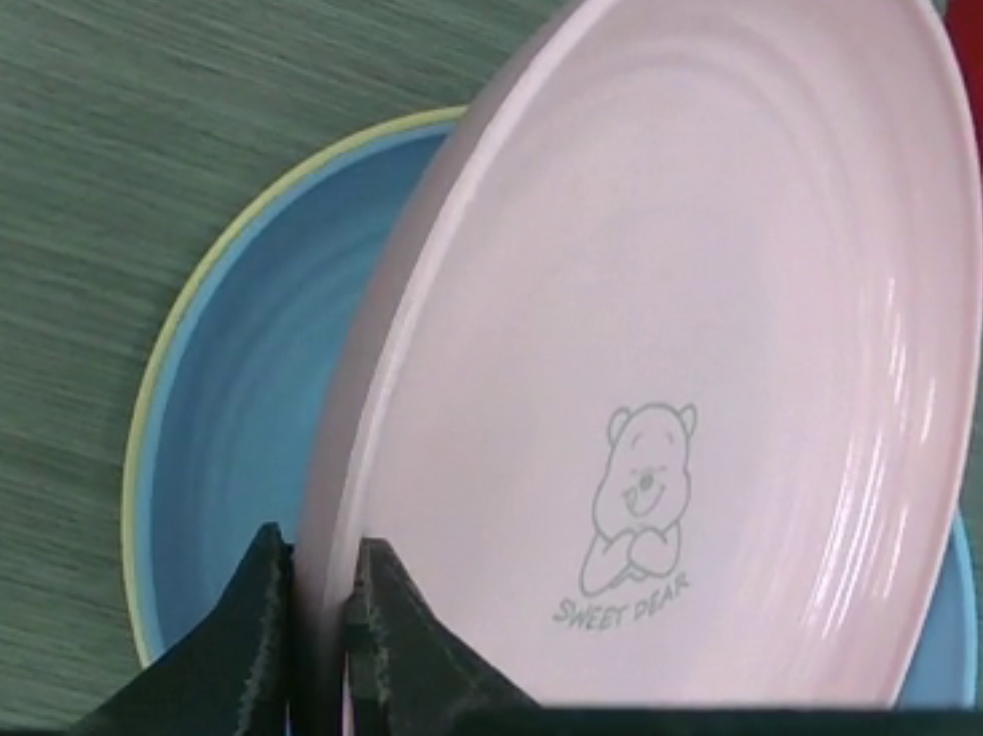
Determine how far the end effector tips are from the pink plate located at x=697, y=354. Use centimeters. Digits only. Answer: 9.0
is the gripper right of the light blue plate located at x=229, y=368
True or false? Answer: true
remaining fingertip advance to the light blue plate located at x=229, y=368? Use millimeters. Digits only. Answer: 71
